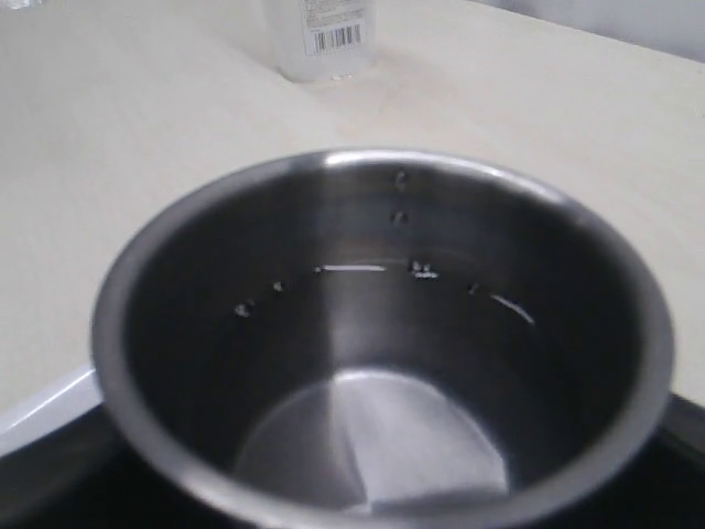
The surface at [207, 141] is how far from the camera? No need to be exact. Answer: about 30 centimeters
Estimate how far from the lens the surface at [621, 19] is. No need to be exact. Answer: about 38 centimeters
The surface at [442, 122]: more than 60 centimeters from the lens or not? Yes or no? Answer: no
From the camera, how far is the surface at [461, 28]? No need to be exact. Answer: about 42 centimeters
